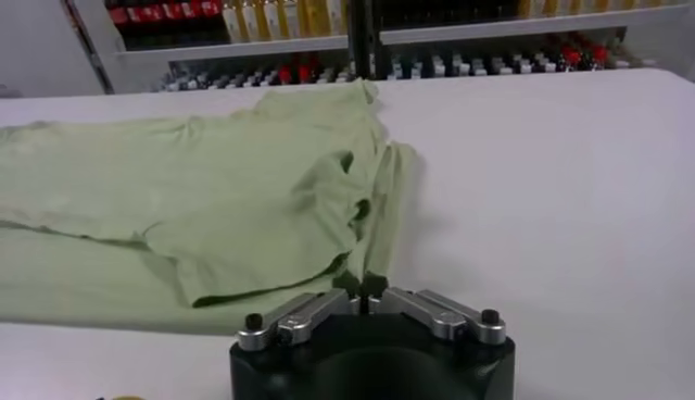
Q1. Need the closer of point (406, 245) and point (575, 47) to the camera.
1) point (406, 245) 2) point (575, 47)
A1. 1) point (406, 245)

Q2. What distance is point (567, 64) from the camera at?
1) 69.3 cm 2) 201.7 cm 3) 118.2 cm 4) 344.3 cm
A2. 3) 118.2 cm

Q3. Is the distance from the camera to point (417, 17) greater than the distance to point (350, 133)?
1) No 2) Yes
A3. 2) Yes

